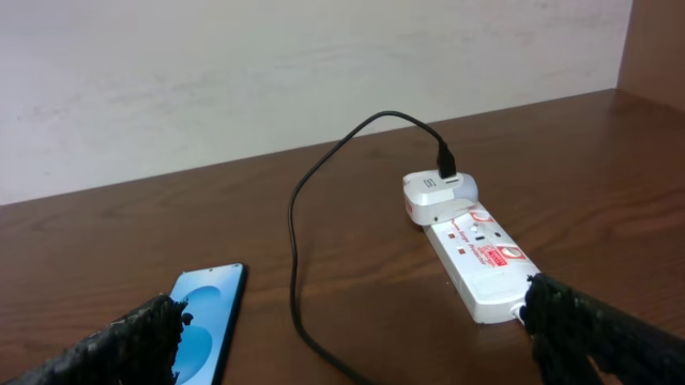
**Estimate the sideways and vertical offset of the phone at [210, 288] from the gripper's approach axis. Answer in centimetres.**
left by 12.5 cm, down by 15.2 cm

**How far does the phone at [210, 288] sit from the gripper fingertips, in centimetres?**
27.4 cm

